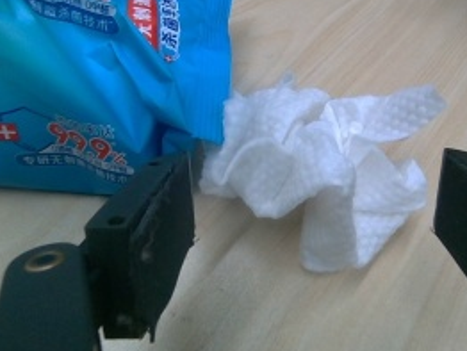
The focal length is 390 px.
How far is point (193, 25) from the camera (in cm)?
15.4
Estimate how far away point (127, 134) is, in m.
0.120
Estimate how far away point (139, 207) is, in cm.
7.0
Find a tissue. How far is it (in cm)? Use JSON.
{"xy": [300, 155], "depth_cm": 12.7}
